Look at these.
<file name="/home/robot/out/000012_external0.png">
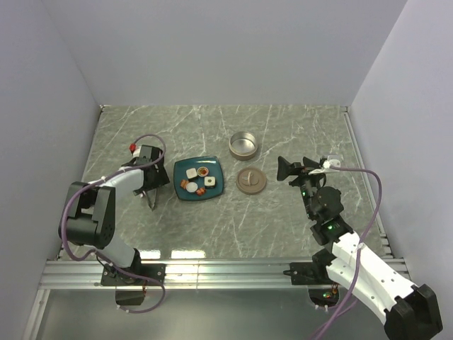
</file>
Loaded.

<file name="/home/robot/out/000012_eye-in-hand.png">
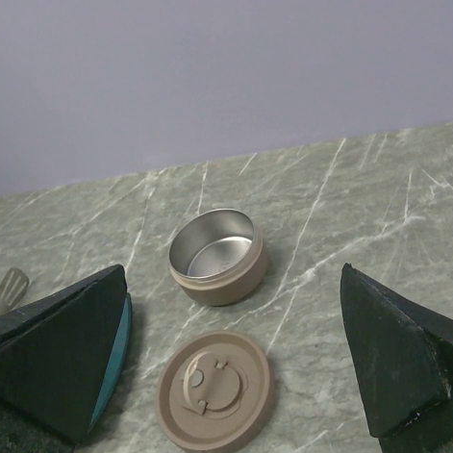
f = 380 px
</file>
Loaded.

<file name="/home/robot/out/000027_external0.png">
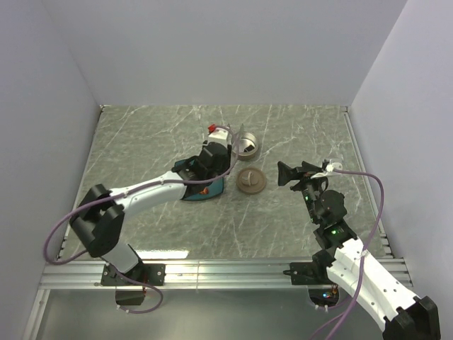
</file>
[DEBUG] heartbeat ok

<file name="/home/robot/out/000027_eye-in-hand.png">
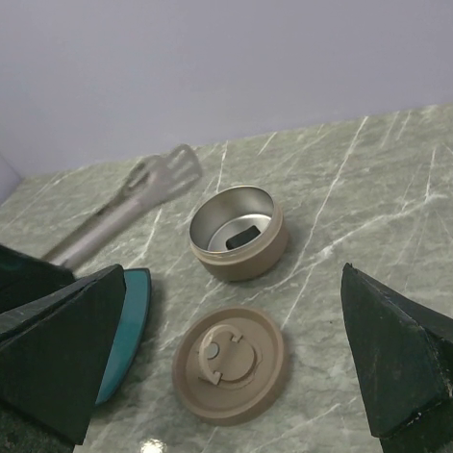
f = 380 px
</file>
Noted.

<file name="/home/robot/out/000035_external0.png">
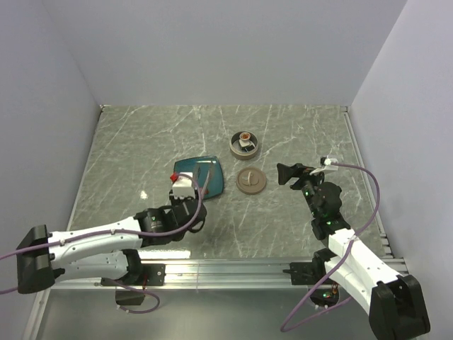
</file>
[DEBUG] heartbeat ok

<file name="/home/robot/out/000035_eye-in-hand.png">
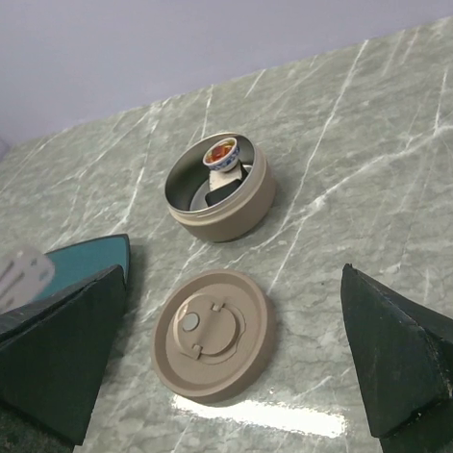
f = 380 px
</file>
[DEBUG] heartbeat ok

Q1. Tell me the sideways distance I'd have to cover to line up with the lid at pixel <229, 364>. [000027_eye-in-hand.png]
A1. 0.9 centimetres to the left.

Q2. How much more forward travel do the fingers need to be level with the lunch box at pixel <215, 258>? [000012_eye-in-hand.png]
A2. 20.1 centimetres.

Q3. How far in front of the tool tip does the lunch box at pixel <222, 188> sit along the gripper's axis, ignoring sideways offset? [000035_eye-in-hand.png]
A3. 19.8 centimetres.

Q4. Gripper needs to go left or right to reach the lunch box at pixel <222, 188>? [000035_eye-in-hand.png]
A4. Left.

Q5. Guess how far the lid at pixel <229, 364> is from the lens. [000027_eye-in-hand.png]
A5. 35.8 centimetres.

